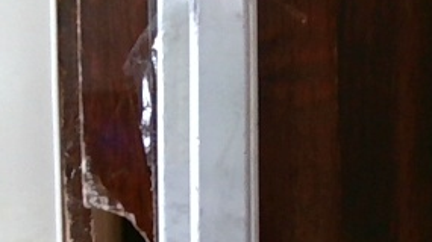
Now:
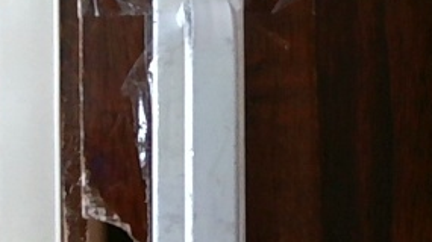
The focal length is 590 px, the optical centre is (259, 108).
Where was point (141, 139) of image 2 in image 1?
[146, 122]
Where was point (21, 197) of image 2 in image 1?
[17, 183]
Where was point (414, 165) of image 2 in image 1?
out of view
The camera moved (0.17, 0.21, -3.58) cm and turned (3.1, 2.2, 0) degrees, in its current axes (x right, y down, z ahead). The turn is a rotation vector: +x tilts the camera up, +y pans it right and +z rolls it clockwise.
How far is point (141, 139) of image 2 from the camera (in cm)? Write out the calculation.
In image 1: (146, 122)
Lens distortion: small
With the camera's turn undone = (146, 122) rotated by (-3.1, -2.2, 0) degrees = (122, 154)
Disparity in x = 122 - 141 = -19 px
Pixels from centre = 122 - 259 = -137 px
Depth = (focal length × move right - pixels from centre × move ahead) / disparity = (590 × 0.17 - (-137) × (-3.58)) / (-19) = (100.3 - 490.46) / (-19) = -390.16 / (-19) = 20.5 cm
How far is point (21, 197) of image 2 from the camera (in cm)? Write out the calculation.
In image 1: (17, 183)
Lens distortion: small
With the camera's turn undone = (17, 183) rotated by (-3.1, -2.2, 0) degrees = (-12, 217)
Disparity in x = -12 - 21 = -33 px
Pixels from centre = -12 - 259 = -271 px
Depth = (focal length × move right - pixels from centre × move ahead) / disparity = (590 × 0.17 - (-271) × (-3.58)) / (-33) = (100.3 - 970.18) / (-33) = -869.88 / (-33) = 26.4 cm
